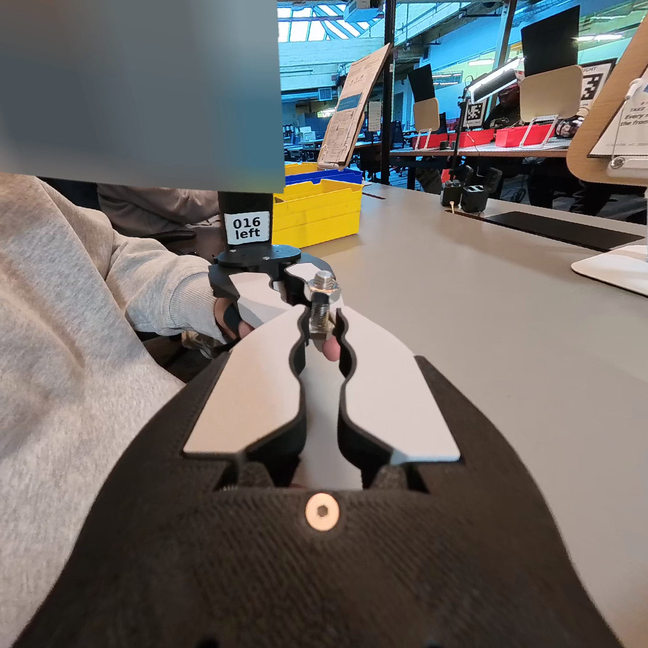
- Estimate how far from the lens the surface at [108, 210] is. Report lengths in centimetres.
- The surface at [108, 210] has a depth from the camera of 88.3cm.
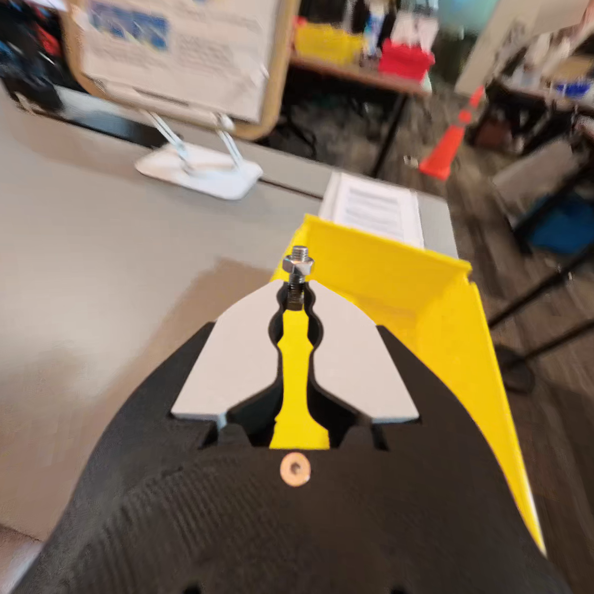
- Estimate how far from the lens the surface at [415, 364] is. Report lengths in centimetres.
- The surface at [415, 364] has a depth from the camera of 8.1cm.
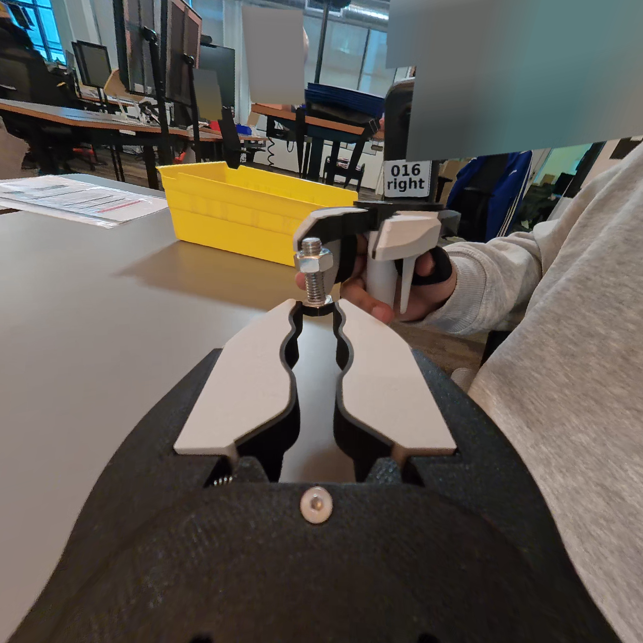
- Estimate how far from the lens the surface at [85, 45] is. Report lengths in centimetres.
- The surface at [85, 45] has a depth from the camera of 238.5cm.
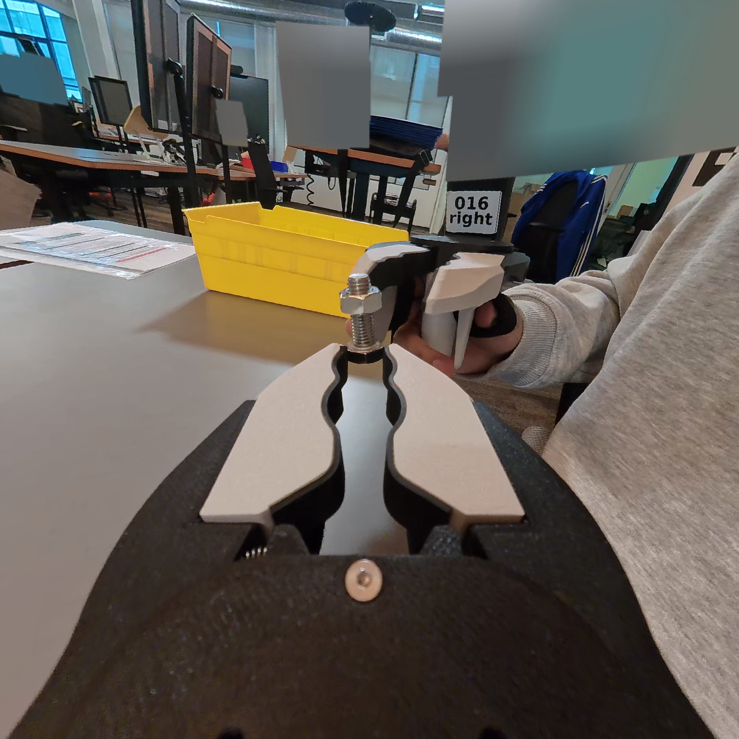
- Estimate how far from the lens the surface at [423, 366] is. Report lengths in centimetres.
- The surface at [423, 366] has a depth from the camera of 11.0cm.
